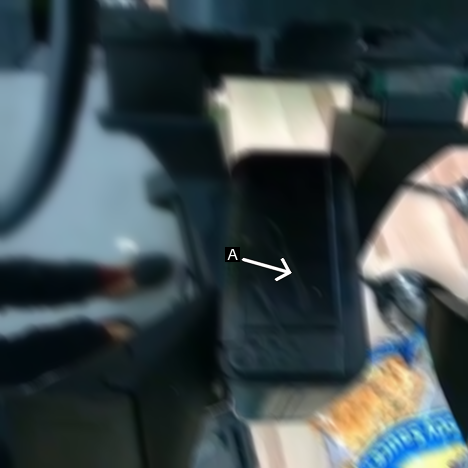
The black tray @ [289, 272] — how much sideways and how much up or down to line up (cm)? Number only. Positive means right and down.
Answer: (-1.0, -1.7)
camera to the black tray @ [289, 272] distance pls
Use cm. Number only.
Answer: 9.0
